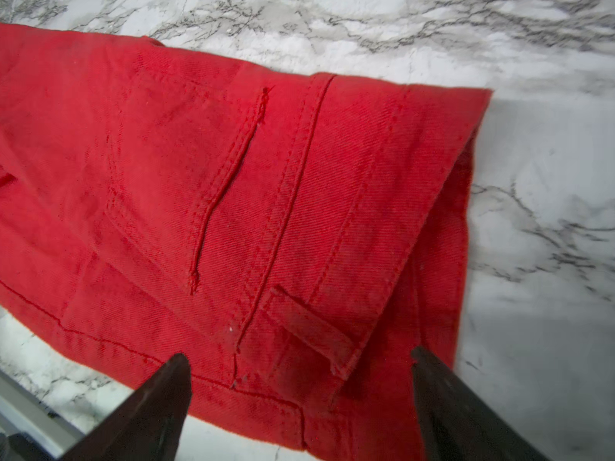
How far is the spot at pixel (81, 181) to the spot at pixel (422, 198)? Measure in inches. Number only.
10.3
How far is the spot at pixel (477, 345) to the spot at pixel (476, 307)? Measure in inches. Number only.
0.6
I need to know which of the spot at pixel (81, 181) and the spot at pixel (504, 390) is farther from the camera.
spot at pixel (81, 181)
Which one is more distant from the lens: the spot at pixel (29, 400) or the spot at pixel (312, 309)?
spot at pixel (29, 400)
